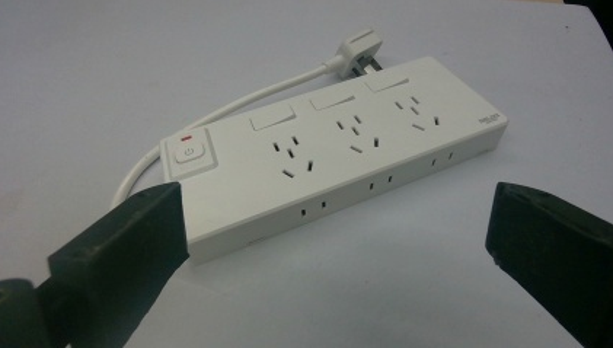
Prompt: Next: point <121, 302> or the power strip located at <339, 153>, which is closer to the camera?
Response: Point <121, 302>

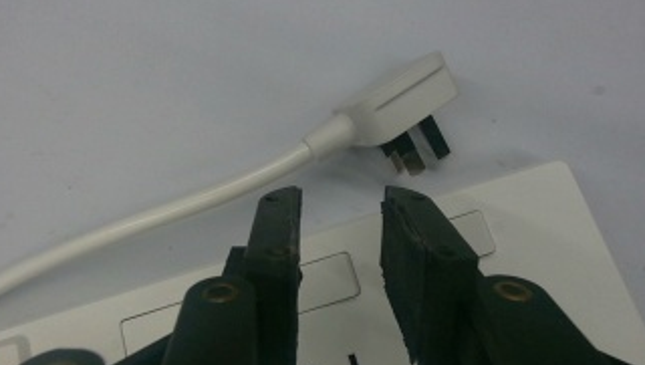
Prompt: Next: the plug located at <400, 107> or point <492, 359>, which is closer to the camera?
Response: Point <492, 359>

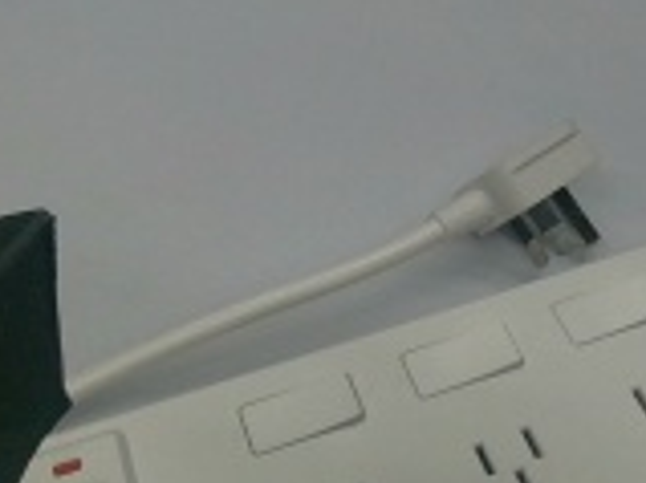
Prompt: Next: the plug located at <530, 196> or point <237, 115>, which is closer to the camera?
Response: The plug located at <530, 196>

